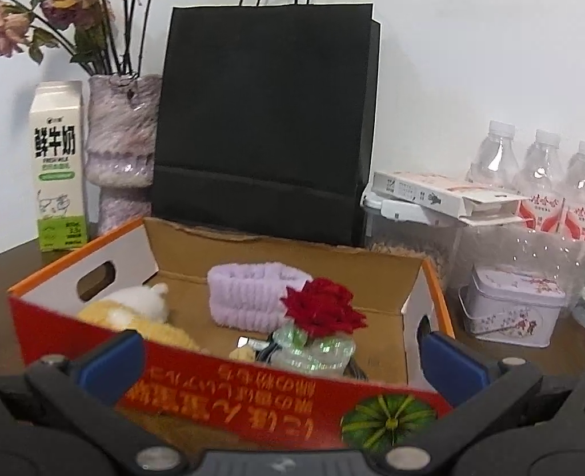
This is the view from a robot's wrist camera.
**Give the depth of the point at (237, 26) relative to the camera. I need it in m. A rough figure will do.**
0.43 m or so.

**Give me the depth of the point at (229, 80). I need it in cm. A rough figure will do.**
It's 45 cm away.

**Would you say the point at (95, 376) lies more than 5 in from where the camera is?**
No.

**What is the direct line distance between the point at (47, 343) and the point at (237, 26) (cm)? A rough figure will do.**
Just about 37 cm.

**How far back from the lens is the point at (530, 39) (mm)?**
About 425 mm from the camera.

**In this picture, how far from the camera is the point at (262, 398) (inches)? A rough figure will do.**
Around 10 in.

